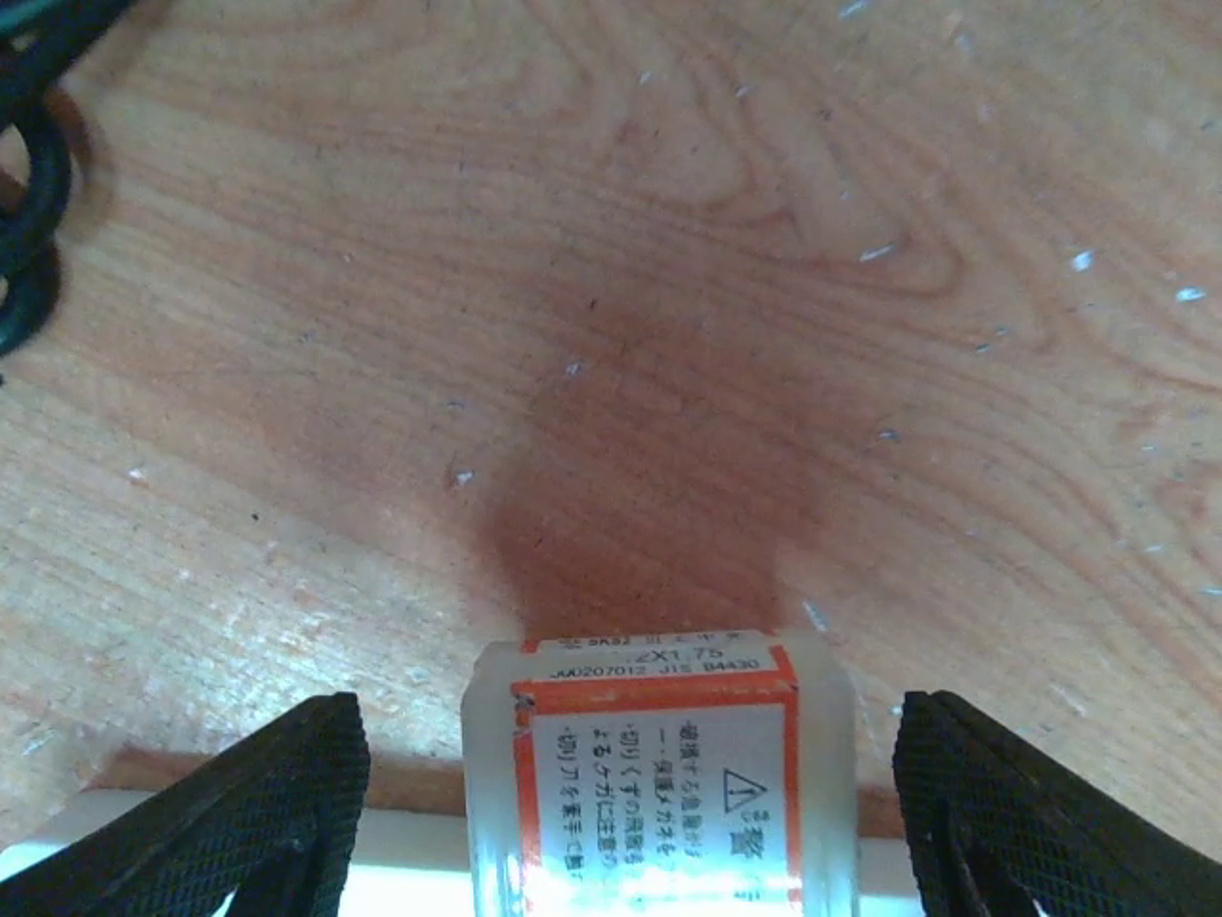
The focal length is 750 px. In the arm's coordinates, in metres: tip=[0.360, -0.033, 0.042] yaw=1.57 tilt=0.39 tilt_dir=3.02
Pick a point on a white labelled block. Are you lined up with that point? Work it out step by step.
White labelled block: pixel (650, 765)
Spot straight below the gripper: (629, 729)
Gap right in the image ≈ 0.002 m
Gap up in the image ≈ -0.002 m
Image right, in the arm's axes = (cos(yaw), sin(yaw)) = (cos(1.57), sin(1.57)) = (0.001, 1.000)
Image up, in the arm's axes = (-sin(yaw), cos(yaw)) = (-1.000, 0.001)
Move = gap right · image right + gap up · image up = 0.002 · (0.001, 1.000) + (-0.002) · (-1.000, 0.001) = (0.002, 0.002) m
Target = tip + move = (0.360, -0.033) + (0.002, 0.002) = (0.362, -0.031) m
Distance to move = √(0.002² + 0.002²) = 0.003 m
Lined up (within 0.02 m)? 0.003 < 0.02, so yes
